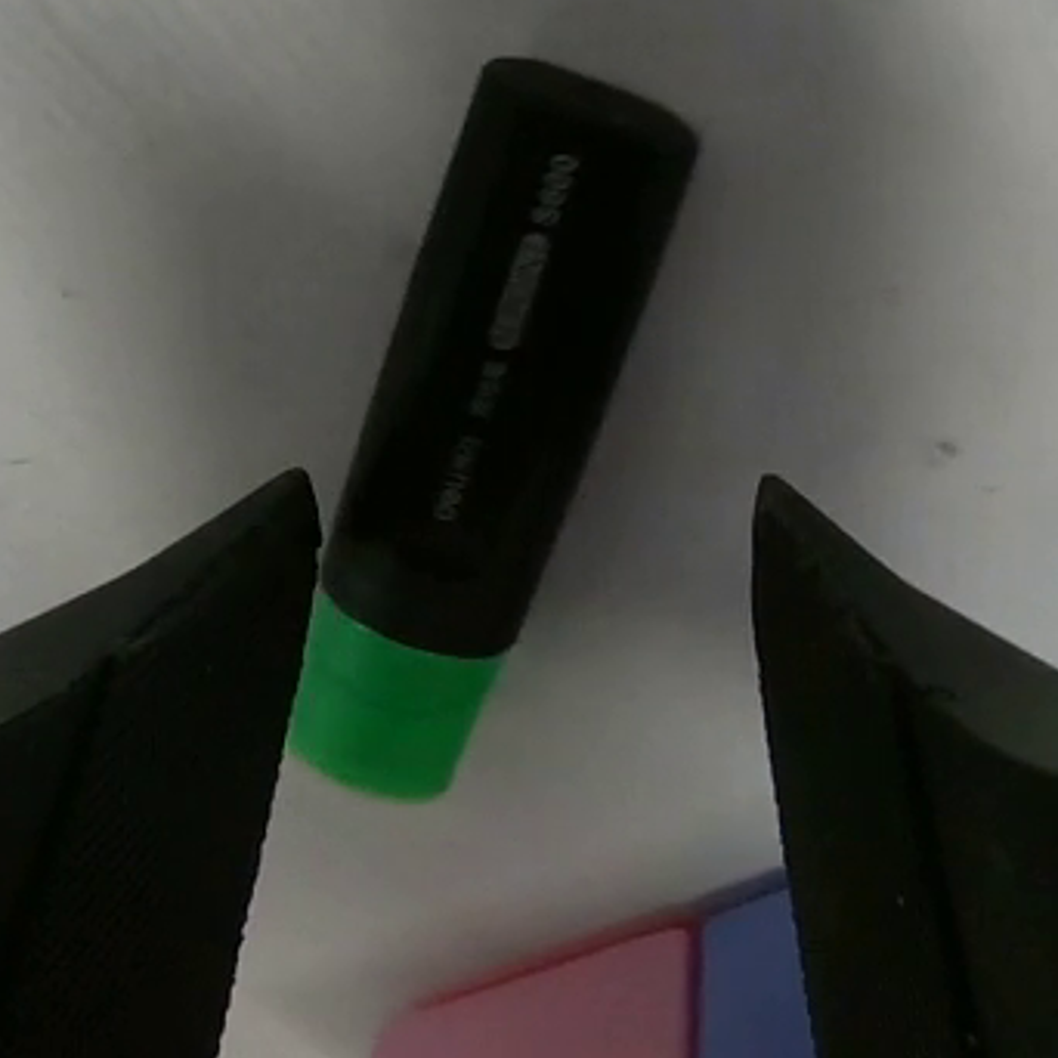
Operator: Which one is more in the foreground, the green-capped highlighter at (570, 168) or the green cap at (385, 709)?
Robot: The green-capped highlighter
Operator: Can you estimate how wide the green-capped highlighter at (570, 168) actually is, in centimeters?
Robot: 2.5 cm
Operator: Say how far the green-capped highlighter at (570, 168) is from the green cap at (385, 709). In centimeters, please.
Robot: 7.9 cm
